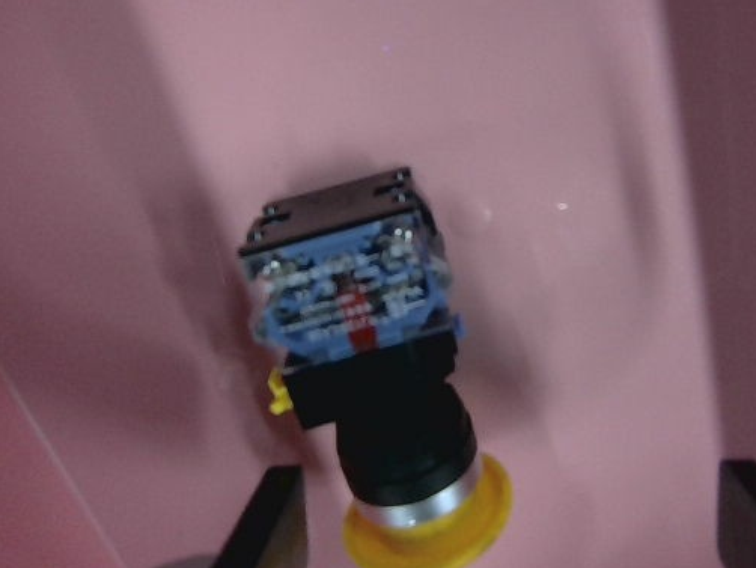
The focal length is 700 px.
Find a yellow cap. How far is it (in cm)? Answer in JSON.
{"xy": [437, 549], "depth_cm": 14.2}
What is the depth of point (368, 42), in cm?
13.6
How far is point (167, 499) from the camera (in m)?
0.168
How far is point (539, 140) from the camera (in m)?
0.147
